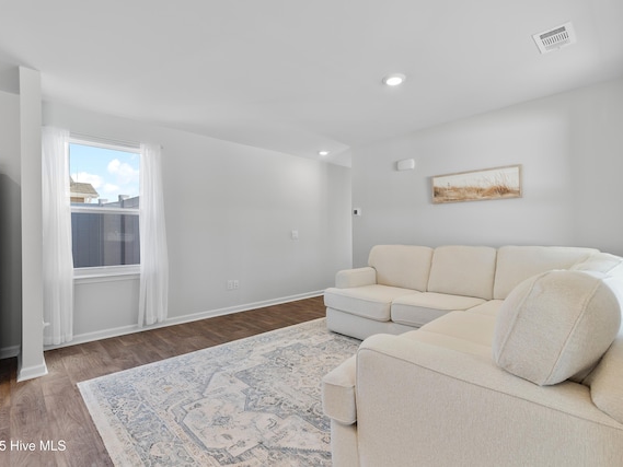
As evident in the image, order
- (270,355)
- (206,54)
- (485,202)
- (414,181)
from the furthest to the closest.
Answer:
1. (414,181)
2. (485,202)
3. (270,355)
4. (206,54)

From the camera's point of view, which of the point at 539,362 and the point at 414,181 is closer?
the point at 539,362

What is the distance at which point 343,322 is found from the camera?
3138 millimetres

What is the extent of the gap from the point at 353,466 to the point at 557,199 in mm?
3012

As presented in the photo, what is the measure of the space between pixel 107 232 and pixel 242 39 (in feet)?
8.49

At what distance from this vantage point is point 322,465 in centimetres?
144

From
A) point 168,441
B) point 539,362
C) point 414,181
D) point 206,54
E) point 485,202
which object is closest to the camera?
point 539,362

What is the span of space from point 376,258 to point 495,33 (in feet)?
7.97

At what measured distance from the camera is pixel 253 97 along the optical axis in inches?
115

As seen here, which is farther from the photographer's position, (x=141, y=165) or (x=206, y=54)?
(x=141, y=165)

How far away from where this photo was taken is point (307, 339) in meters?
3.10

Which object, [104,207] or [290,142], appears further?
[290,142]

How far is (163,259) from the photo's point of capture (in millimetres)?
3533

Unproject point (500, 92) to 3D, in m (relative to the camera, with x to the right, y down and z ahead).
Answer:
(1.76, -1.31, 2.79)

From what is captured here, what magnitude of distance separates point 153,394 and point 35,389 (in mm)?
885

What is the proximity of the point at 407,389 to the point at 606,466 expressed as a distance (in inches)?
18.4

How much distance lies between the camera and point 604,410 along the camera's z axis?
0.68 meters

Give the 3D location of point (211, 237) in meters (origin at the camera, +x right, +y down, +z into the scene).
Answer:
(-1.33, 0.06, 4.10)

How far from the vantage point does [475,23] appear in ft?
6.09

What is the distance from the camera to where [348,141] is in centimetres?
432

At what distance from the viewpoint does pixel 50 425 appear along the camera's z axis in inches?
70.5

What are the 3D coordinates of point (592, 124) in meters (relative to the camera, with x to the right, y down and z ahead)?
(2.49, -0.97, 2.65)

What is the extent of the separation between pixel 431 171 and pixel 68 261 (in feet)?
13.3
